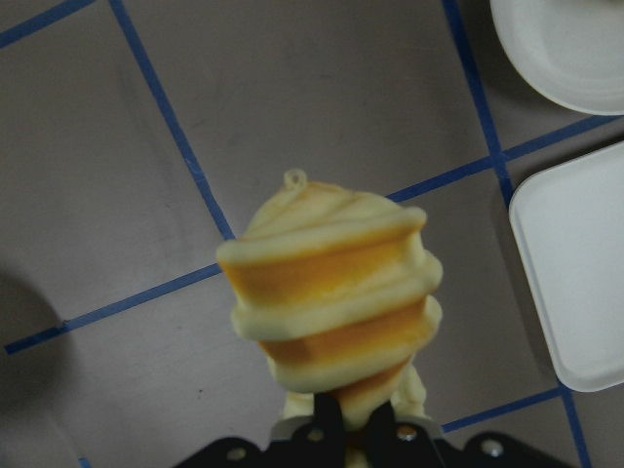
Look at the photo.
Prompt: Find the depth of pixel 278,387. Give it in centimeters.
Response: 44.2 centimeters.

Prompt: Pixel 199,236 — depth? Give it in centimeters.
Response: 40.1 centimeters.

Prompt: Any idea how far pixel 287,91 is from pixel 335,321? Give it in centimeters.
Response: 29.0 centimeters.

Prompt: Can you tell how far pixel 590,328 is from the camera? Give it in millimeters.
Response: 418 millimeters.

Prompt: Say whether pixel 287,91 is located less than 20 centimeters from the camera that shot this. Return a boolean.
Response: False

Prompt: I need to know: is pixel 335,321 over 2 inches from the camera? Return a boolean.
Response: True

